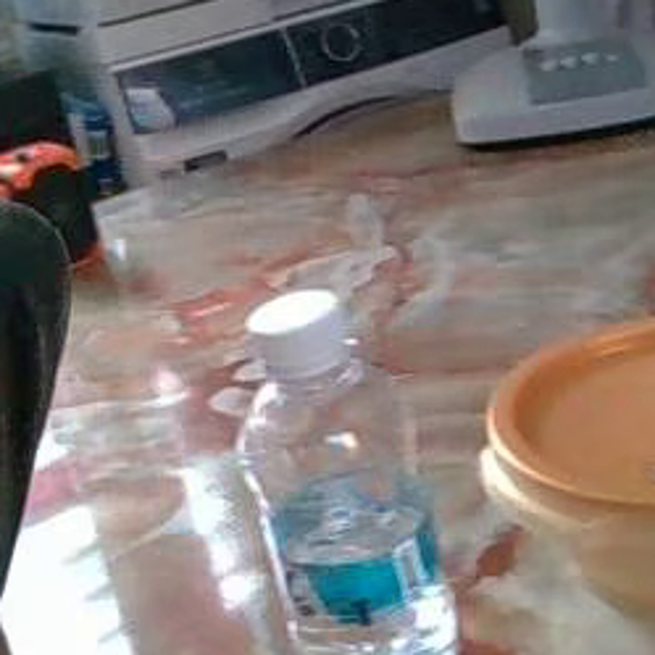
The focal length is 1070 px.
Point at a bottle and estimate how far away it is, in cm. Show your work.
Pixel: (324, 445)
Edge pixels: (267, 526), (421, 482)
Apparent size = sqrt((421 - 267)^2 + (526 - 482)^2) = 160 px
Physical size ≈ 5.2 cm
Depth = focal length * physical size / apparent size = 1070 * 5.2 / 160 = 34.8 cm
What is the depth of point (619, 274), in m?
0.661
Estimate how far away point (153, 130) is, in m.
1.231
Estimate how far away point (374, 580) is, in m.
0.338
